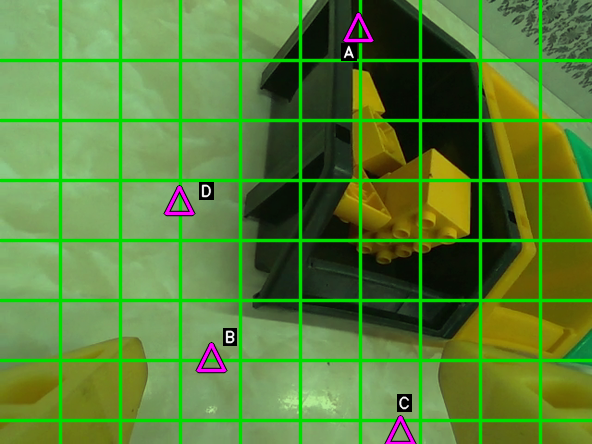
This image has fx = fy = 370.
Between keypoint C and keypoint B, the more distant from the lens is keypoint C.
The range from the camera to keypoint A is 21.7 cm.
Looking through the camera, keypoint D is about 17.6 cm away.
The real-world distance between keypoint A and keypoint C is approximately 23.4 cm.
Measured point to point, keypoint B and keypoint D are 7.5 cm apart.
